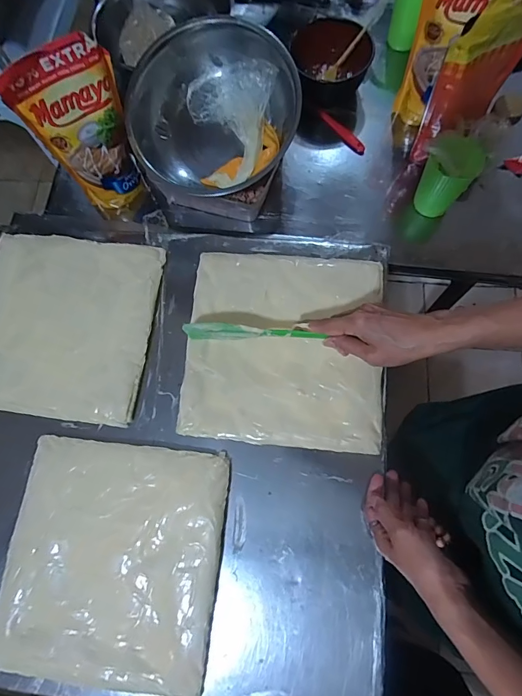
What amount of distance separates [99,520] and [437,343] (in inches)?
17.01

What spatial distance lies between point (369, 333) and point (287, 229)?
0.323 metres

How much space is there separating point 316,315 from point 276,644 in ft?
1.272

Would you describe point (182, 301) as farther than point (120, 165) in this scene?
No

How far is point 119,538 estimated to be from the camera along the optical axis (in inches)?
18.39

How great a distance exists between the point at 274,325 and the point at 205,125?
384mm

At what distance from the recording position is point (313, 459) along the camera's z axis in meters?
0.492

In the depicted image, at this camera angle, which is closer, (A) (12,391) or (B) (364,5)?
(A) (12,391)

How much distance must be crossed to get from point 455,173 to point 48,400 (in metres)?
0.633

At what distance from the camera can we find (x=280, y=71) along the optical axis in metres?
0.580

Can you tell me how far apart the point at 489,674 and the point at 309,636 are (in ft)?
0.650

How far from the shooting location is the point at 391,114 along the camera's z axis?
70.9cm

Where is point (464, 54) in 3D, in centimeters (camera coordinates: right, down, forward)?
(25.7, -37.2, 48.5)

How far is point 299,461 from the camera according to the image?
0.494m

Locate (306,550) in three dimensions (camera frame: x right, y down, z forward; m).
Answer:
(0.054, 0.240, 0.470)

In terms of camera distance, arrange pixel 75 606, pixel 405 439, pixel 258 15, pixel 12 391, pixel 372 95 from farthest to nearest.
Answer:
pixel 258 15 > pixel 372 95 > pixel 405 439 > pixel 12 391 > pixel 75 606

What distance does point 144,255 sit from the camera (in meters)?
0.550

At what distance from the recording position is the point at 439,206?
2.038 feet

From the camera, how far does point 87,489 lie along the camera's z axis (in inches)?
19.07

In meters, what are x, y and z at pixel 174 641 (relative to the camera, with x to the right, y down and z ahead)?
(-0.094, 0.321, 0.439)

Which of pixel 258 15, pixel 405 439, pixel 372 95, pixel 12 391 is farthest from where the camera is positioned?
pixel 258 15

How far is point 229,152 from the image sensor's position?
2.125 feet

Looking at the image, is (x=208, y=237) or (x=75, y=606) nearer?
(x=75, y=606)
